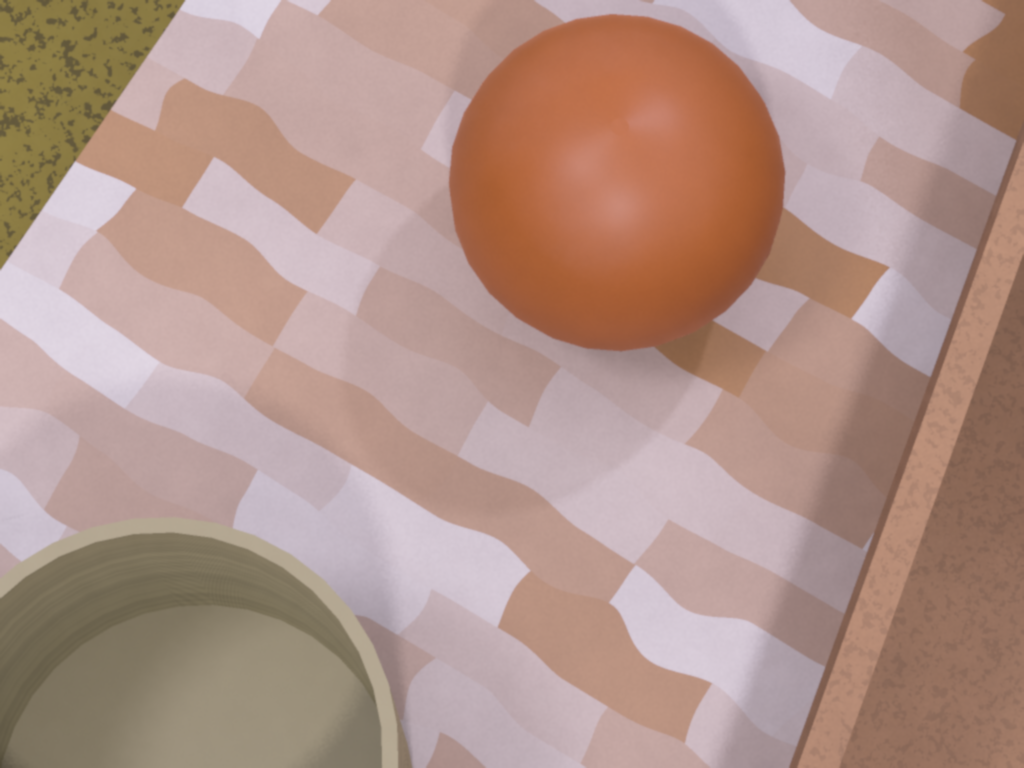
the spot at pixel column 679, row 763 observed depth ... 0.667m
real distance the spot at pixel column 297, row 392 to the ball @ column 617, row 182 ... 0.101m
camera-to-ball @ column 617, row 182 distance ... 0.628m
